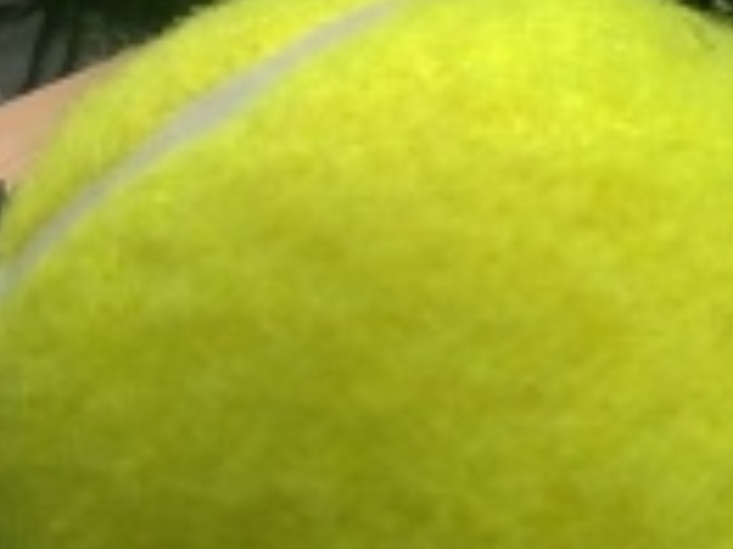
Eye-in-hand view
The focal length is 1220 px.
I need to know: is the yellow tennis ball seen at <456, 462> over 3cm from the camera?

yes

how far away is the point at <86, 232> from the camera in this shot
In cm, please.

Around 7.8cm.

the camera and the point at <629, 338> more than 10cm apart?

no

Is the point at <629, 137> more distant from the camera than 12cm?

no

camera to the point at <204, 473> distance pls
In cm, please.

It's roughly 7.3cm from the lens.

